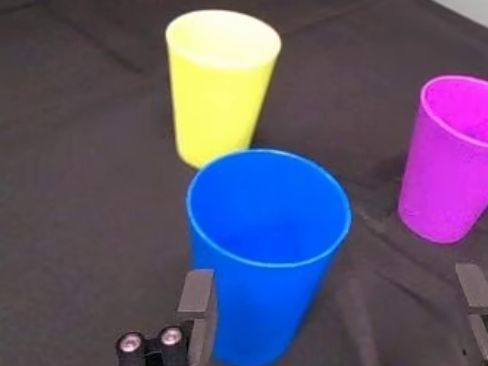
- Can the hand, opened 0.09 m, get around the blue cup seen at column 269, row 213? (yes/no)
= yes
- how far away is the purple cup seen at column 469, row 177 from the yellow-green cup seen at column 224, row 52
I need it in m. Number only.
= 0.161
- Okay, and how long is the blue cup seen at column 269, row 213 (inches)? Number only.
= 3.5
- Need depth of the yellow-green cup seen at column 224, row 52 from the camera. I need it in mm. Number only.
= 355
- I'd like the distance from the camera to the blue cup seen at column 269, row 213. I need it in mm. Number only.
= 265
